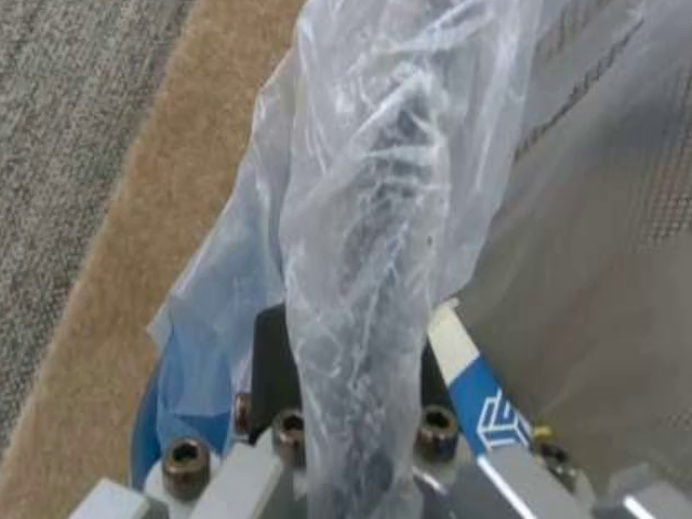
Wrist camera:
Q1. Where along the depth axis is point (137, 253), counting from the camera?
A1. 14.2 inches

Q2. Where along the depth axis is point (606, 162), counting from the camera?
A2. 7.9 inches

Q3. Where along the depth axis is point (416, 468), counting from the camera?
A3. 4.0 inches

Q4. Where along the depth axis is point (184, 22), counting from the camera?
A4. 16.9 inches

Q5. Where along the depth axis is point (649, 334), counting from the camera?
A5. 9.1 inches

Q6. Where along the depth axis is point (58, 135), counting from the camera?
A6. 14.6 inches

